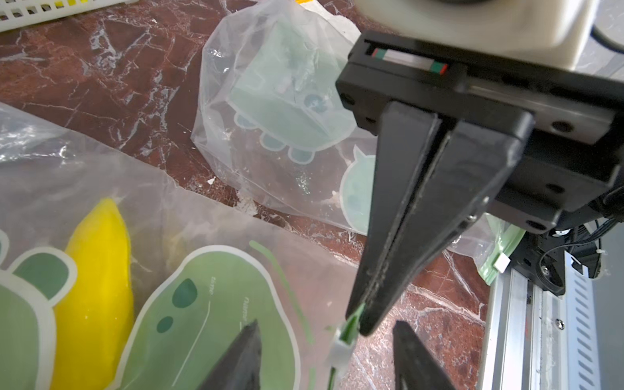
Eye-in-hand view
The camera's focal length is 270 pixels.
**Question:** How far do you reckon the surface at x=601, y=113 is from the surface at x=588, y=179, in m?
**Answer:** Straight line: 0.021 m.

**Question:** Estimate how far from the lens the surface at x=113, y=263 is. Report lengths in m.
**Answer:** Maybe 0.163 m.

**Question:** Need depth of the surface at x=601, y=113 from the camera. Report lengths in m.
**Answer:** I'd estimate 0.075 m.

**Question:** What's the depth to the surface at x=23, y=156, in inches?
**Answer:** Around 8.5 in.

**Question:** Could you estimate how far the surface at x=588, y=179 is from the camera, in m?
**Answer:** Its depth is about 0.085 m.

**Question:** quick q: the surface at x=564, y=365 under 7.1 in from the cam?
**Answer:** no

